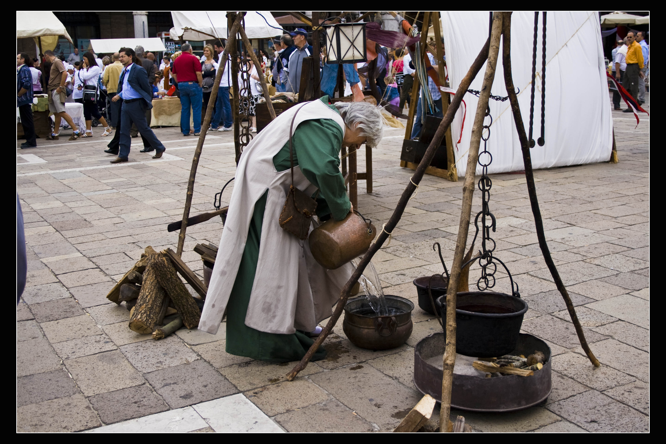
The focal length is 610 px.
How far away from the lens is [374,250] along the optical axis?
281 centimetres

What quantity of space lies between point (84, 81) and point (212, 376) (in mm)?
11368

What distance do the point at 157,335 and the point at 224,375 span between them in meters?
0.65

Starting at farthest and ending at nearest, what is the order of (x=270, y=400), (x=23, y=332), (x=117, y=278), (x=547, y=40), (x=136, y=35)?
(x=136, y=35) → (x=547, y=40) → (x=117, y=278) → (x=23, y=332) → (x=270, y=400)

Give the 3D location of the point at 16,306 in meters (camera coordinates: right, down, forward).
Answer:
(-1.07, 0.29, 2.08)

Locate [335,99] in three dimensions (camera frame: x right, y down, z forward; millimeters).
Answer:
(24, -1202, 6012)

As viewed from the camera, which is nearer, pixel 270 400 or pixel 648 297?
pixel 270 400

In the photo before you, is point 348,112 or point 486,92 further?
point 348,112

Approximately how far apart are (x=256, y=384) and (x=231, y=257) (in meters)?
0.64

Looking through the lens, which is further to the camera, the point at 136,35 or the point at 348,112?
the point at 136,35

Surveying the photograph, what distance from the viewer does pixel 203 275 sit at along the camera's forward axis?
15.1ft

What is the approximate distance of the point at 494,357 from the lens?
8.99 feet

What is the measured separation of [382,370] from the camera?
10.3 ft

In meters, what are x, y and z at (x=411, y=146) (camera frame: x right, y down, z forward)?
(1.02, -0.97, 7.96)

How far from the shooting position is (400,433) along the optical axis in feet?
7.91

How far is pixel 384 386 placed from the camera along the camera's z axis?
9.66 ft

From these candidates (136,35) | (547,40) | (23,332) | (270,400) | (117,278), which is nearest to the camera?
(270,400)

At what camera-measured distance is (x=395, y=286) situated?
4316 mm

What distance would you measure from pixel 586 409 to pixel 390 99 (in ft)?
38.0

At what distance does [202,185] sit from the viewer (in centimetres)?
783

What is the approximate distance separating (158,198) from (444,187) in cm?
341

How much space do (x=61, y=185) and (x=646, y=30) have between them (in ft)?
82.5

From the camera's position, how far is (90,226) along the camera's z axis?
19.8 feet
